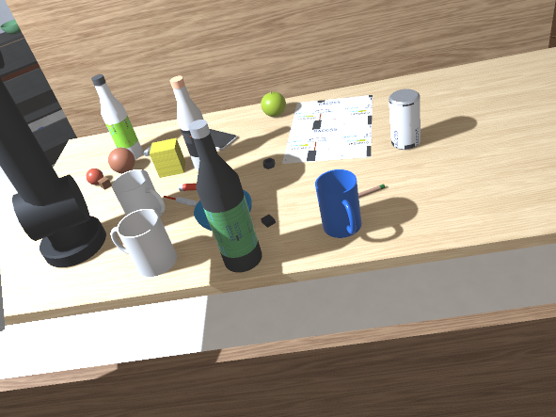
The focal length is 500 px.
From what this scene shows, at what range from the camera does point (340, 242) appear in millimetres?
962

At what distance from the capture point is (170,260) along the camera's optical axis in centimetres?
99.5

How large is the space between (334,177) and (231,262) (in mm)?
255

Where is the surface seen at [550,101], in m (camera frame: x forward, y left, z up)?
(1.190, -0.642, 0.252)

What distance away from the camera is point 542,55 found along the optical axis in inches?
53.78

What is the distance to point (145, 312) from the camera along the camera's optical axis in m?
1.758

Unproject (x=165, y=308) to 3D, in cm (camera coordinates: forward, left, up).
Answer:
(175.7, 39.7, -35.0)

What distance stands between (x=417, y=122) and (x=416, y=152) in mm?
68

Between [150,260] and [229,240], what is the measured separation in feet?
0.576

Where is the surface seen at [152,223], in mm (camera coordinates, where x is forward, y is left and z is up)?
(1008, 251, -30)

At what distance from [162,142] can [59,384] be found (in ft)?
2.339

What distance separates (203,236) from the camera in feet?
3.463

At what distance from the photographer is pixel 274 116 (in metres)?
1.379

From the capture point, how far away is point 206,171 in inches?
32.57

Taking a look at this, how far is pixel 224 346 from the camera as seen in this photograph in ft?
5.179

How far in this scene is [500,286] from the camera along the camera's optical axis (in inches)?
61.05

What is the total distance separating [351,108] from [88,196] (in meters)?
0.716
